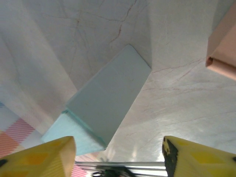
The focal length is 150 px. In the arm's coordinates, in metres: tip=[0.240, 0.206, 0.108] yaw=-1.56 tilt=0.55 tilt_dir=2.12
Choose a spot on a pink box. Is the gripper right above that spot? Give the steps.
Pink box: pixel (223, 48)
Where the gripper would land: (160, 66)
Offset right in the picture ≈ 0.040 m
Offset up in the picture ≈ 0.049 m
Picture right, in the arm's axes = (cos(yaw), sin(yaw)) = (cos(-1.56), sin(-1.56)) = (0.011, -1.000)
Picture up, in the arm's axes = (-sin(yaw), cos(yaw)) = (1.000, 0.011)
Move = offset right × picture right + offset up × picture up = 0.040 × (0.011, -1.000) + 0.049 × (1.000, 0.011) = (0.049, -0.039) m
New position = tip + move = (0.240, 0.206) + (0.049, -0.039) = (0.289, 0.167) m
Distance to move = √(0.049² + (-0.039)²) = 0.063 m
Lined up (within 0.02 m)? 0.063 ≥ 0.02, so no
